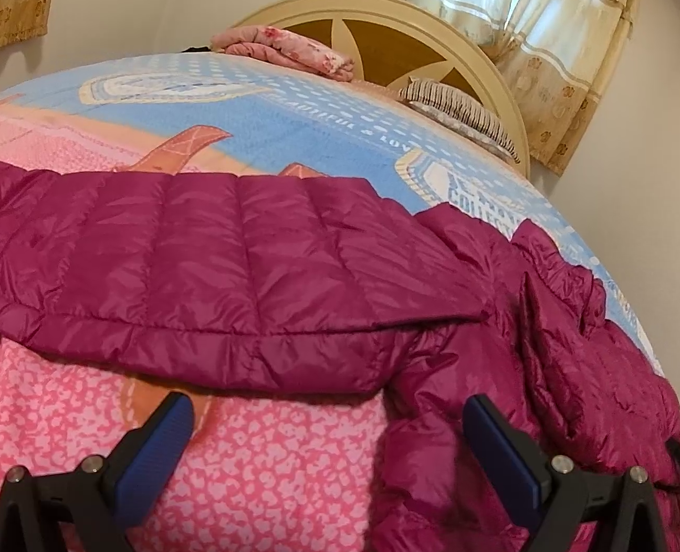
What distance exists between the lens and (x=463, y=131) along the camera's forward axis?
1.18m

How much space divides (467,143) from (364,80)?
0.76 meters

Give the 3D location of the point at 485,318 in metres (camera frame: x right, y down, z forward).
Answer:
(0.083, 0.023, 0.166)

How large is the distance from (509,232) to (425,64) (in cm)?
136.2

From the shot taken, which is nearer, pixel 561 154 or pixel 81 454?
pixel 81 454

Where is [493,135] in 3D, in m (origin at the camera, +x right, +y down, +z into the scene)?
(0.696, -0.643, 1.220)

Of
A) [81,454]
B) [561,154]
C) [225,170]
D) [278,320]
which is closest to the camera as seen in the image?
[81,454]

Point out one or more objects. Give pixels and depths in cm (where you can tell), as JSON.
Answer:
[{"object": "striped pillow", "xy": [461, 108], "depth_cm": 118.3}, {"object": "bed cover", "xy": [257, 497], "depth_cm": 8.2}, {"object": "folded pink floral blanket", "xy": [283, 51], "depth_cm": 99.6}, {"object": "cream headboard", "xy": [388, 14]}, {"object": "magenta quilted puffer jacket", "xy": [230, 261], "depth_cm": 13.9}]

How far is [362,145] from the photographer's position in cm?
43.7

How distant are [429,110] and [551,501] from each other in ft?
4.63

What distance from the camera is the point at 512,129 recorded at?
1.38 m

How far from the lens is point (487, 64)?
1228 mm

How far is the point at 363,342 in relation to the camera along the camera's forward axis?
123 millimetres

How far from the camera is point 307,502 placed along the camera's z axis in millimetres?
88

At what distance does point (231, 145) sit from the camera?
28.6cm

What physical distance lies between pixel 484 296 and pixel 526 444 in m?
0.12

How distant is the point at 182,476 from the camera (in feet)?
0.25

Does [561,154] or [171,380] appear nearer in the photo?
[171,380]
